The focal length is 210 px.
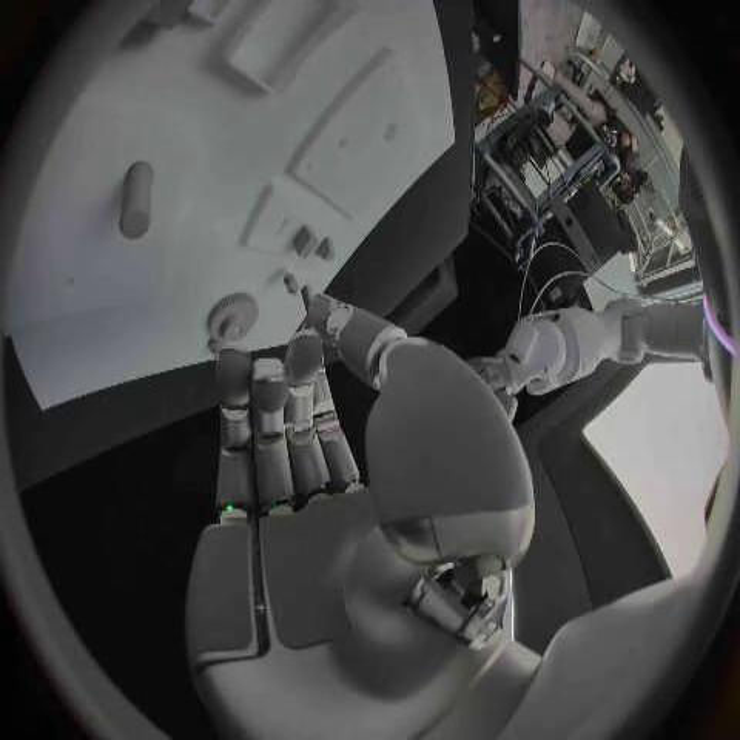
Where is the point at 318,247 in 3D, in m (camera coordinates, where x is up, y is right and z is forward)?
(0.117, -0.055, 0.227)

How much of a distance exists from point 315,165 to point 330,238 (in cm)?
9.5

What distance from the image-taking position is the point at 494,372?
0.287 m

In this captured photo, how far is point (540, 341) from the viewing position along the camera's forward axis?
0.227 m

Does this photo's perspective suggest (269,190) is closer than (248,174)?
No

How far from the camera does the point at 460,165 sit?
0.250 metres

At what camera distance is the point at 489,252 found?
2316 mm

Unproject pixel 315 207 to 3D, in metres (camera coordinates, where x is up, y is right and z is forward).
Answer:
(0.128, -0.048, 0.178)

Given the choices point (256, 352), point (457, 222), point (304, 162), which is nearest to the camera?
point (304, 162)

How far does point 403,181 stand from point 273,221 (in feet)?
0.545

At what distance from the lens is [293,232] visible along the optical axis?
0.607 ft

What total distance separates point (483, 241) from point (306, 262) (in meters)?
2.998

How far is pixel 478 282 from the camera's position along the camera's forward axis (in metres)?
2.471

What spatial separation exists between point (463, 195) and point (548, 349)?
289 millimetres

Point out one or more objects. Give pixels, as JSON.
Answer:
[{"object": "board", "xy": [93, 324]}, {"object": "grey cylinder", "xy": [136, 199]}]

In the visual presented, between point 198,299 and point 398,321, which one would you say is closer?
point 198,299

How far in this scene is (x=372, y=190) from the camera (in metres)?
0.202

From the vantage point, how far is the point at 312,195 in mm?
163
